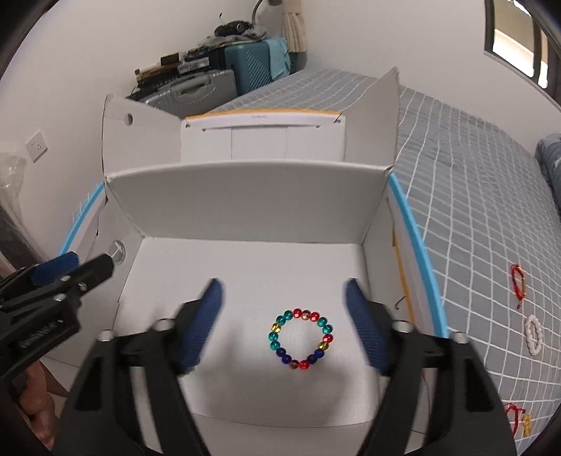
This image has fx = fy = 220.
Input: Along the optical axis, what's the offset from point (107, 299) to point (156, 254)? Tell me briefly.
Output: The gap is 7.1 cm.
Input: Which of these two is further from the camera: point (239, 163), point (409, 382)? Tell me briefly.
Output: Point (239, 163), it's more distant.
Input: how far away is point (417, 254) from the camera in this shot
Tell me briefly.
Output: I'd estimate 13.3 cm.
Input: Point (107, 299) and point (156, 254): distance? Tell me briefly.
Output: The distance is about 10.0 cm.
